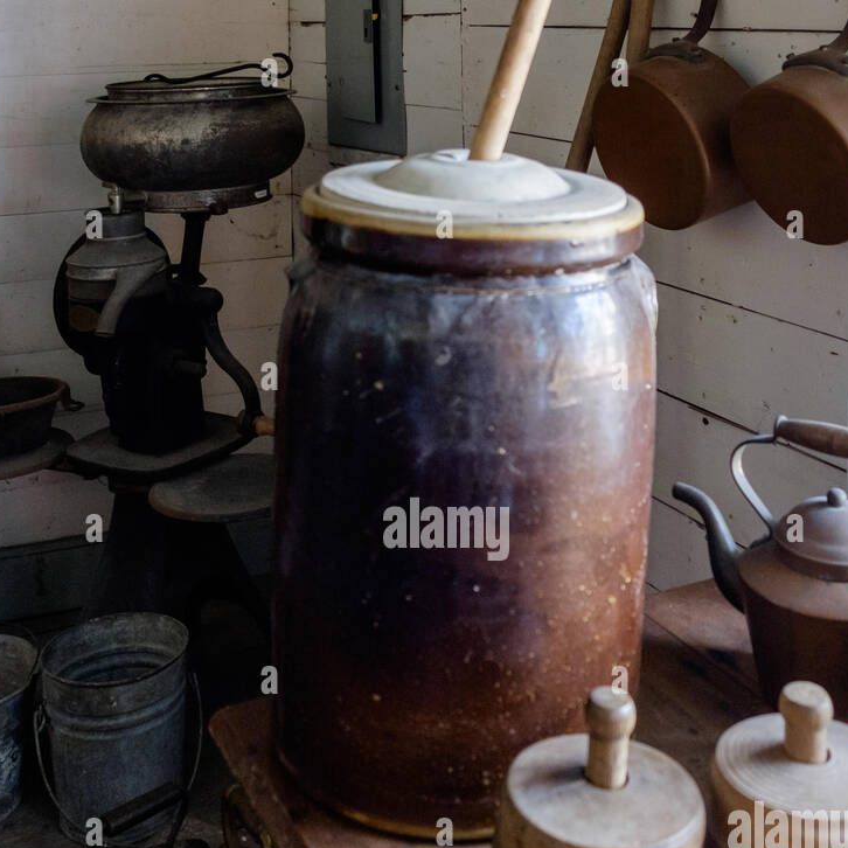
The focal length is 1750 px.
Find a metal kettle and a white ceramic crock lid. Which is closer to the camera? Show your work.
Metal kettle: at (815, 572), depth ≈ 127.6 cm
White ceramic crock lid: at (471, 200), depth ≈ 111.2 cm
Comparison: 111.2 < 127.6
Closer: white ceramic crock lid
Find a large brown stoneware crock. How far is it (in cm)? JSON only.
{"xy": [456, 418], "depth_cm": 109.3}
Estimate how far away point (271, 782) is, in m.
1.284
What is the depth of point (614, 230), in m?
1.124
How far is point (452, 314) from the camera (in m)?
1.090
